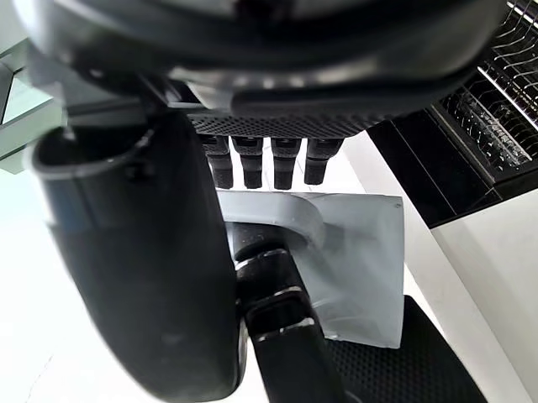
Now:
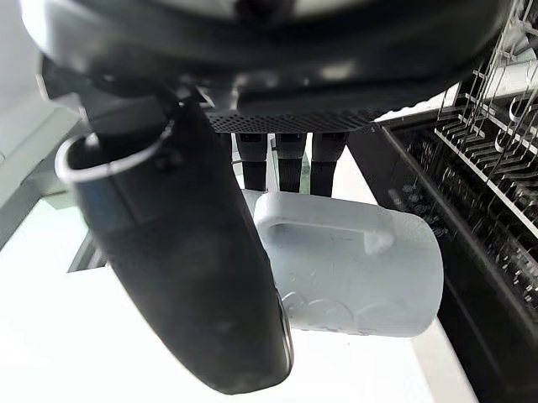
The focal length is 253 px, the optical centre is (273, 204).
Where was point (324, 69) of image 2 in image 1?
on the gripper
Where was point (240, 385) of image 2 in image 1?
on the gripper
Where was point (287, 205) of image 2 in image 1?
moved
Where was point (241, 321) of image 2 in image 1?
on the gripper
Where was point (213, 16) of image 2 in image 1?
on the gripper
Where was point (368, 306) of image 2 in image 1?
hidden
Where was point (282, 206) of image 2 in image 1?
moved
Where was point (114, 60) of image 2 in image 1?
on the gripper
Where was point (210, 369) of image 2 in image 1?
on the gripper
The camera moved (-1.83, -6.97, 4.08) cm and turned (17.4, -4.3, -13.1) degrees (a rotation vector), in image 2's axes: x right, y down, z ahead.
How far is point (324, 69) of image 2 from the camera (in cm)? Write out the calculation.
Match in image 1: it moves with the camera, so can't triangulate
Depth ≈ 4.6 cm
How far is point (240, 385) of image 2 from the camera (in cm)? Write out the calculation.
Match in image 1: it moves with the camera, so can't triangulate
Depth ≈ 7.3 cm
